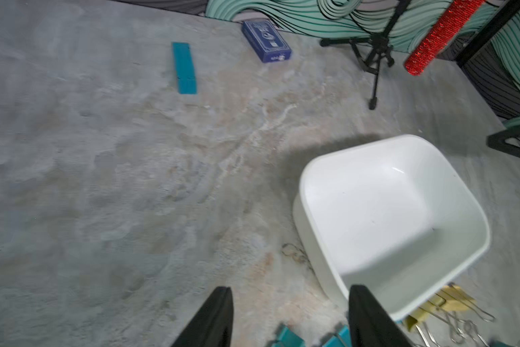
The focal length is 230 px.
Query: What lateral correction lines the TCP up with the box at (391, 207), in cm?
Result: 15.0 cm to the right
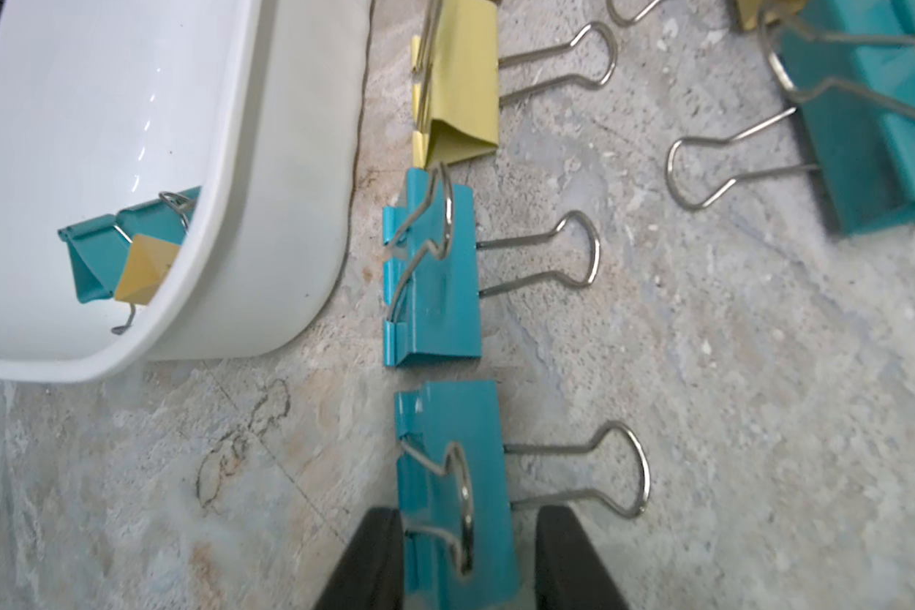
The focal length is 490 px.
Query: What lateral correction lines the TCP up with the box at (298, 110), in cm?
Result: 5.1 cm to the left
